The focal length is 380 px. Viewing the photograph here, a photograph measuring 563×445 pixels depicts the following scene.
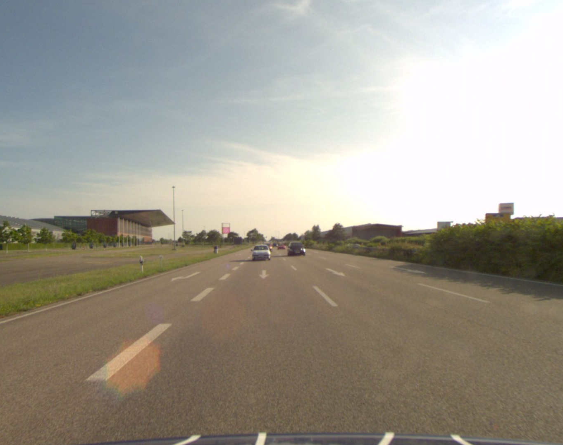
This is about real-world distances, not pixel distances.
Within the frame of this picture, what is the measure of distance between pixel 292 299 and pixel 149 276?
35.6 feet

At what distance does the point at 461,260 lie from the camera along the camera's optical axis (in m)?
18.9

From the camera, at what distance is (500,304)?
30.5 feet

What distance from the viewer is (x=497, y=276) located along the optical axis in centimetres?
1550

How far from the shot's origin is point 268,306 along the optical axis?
31.8ft

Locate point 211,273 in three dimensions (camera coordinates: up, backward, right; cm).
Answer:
(-283, -2027, -389)

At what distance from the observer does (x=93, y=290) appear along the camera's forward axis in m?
13.4

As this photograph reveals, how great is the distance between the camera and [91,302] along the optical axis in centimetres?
1114

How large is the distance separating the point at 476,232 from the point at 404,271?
3.63m

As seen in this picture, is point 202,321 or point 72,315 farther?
point 72,315

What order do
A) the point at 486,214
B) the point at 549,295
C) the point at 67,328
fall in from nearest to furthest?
the point at 67,328
the point at 549,295
the point at 486,214

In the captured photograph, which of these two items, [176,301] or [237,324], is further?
[176,301]

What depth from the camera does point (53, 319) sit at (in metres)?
8.58

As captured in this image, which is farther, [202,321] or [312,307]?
[312,307]

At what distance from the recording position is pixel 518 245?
15141 mm

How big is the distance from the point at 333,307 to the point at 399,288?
4127mm

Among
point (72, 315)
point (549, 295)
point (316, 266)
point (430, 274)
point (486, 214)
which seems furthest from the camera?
point (486, 214)

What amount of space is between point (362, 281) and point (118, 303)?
9062 millimetres

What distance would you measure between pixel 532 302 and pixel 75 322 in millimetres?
10896

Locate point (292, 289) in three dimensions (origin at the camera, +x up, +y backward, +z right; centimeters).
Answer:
(-236, -1314, 33)

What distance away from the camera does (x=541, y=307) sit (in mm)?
8864

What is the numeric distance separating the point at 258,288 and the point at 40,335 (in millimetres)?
7660

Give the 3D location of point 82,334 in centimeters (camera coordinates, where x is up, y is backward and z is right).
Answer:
(-219, -708, -394)
